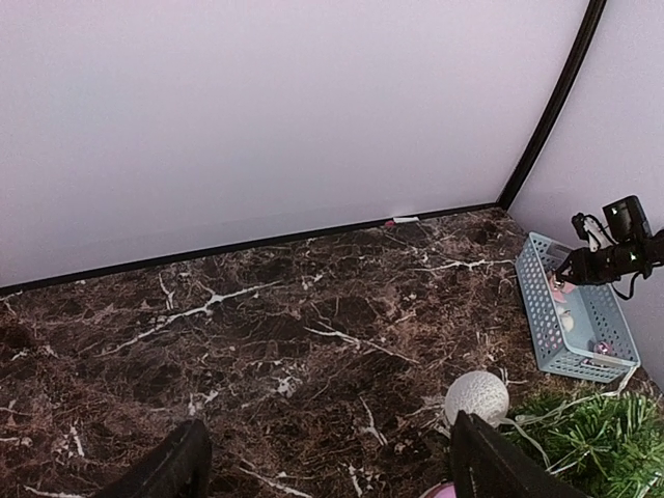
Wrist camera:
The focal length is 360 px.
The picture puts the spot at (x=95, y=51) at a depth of 29.9 cm.
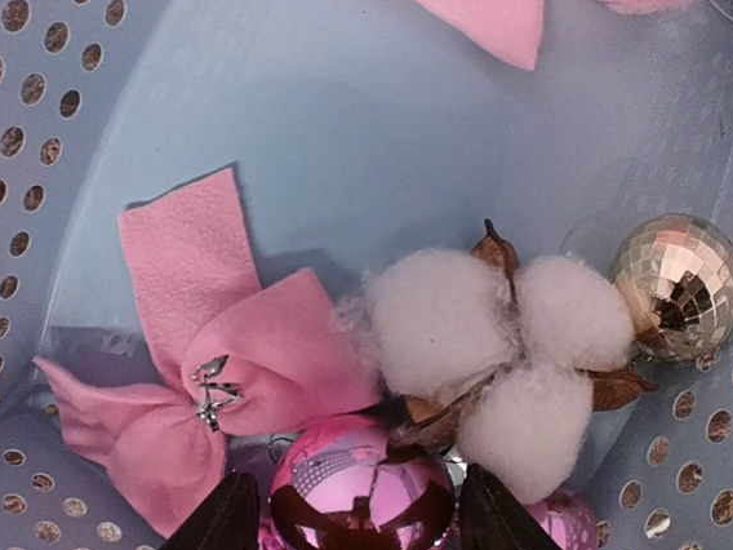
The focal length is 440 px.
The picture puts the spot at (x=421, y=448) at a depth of 9.4 cm.
